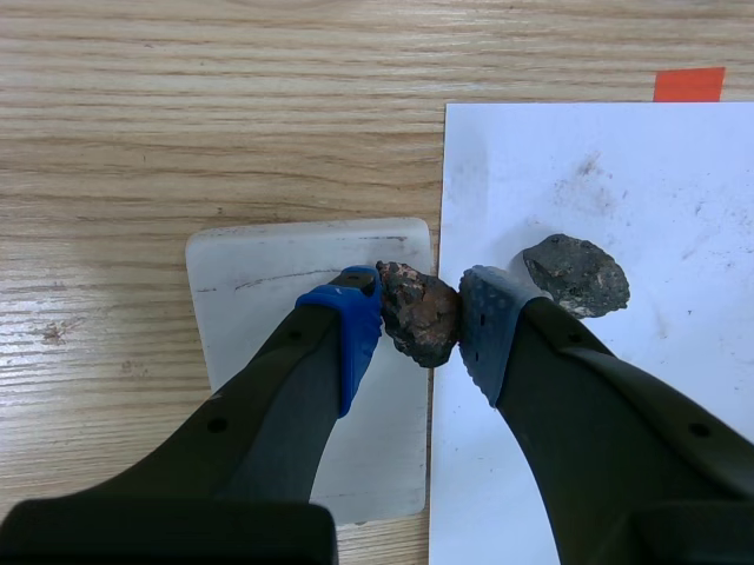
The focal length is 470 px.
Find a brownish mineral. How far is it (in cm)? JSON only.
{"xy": [418, 313], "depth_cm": 12.8}
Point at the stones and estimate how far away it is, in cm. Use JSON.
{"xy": [576, 274], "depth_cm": 12.3}
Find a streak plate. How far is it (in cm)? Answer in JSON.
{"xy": [272, 296], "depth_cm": 11.8}
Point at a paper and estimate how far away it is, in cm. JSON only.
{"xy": [636, 154], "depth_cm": 13.1}
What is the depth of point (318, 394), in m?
0.101
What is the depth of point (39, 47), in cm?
10.2
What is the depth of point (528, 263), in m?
0.131
